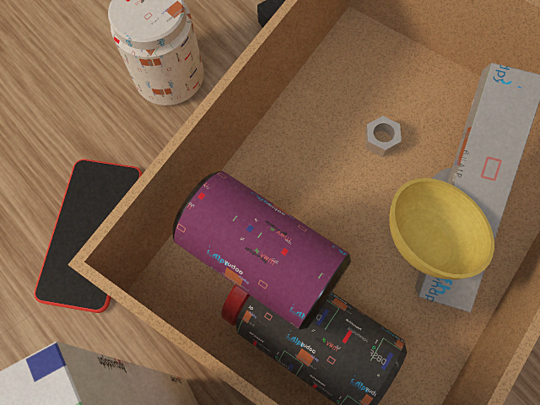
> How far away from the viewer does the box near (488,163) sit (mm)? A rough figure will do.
463 mm.
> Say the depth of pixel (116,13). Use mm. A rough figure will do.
497 mm.
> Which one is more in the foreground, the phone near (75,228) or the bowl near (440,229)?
The bowl.
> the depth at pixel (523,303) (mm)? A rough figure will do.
437 mm.
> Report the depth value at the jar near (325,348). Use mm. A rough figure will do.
432 mm.
